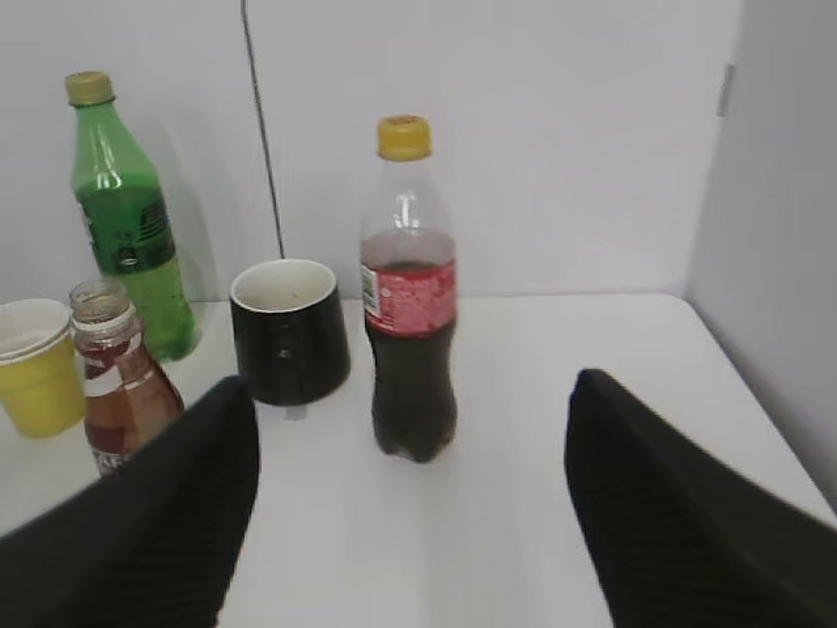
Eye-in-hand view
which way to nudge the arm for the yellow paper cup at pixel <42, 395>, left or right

Hmm, left.

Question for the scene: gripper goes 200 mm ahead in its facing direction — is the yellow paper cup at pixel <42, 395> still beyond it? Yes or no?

yes

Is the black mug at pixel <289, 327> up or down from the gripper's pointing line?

To aim directly at the black mug at pixel <289, 327>, the end effector must shift, in its own frame, down.

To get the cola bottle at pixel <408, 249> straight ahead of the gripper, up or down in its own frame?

In the tool frame, pointing straight at the cola bottle at pixel <408, 249> requires the gripper to move down.

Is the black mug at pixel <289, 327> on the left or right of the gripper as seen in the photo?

Going by the photo, left.

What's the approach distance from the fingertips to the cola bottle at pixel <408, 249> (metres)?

Roughly 0.235 m ahead of the tips.

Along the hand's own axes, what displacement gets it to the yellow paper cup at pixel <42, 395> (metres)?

It's 0.257 m left, 0.183 m down and 0.292 m forward in the gripper's frame.

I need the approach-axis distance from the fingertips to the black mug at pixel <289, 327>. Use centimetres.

30.6 cm from the fingertips.

